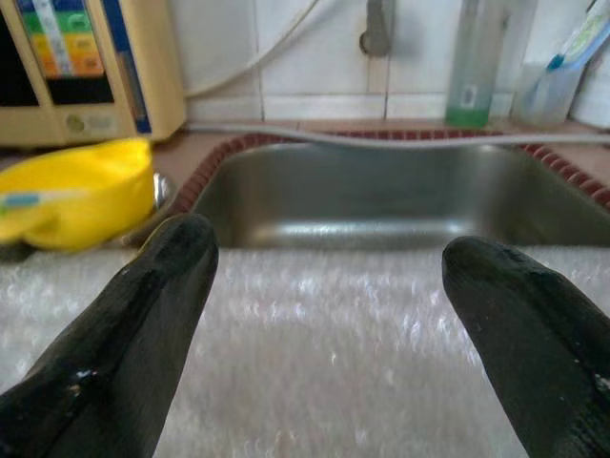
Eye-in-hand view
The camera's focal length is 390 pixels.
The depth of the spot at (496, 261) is 8 centimetres.
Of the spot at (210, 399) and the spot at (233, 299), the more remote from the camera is the spot at (233, 299).
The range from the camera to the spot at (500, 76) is 57 centimetres.
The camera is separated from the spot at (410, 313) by 18 centimetres.
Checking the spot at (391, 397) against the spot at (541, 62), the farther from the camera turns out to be the spot at (541, 62).
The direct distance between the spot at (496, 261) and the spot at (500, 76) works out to 59 centimetres.
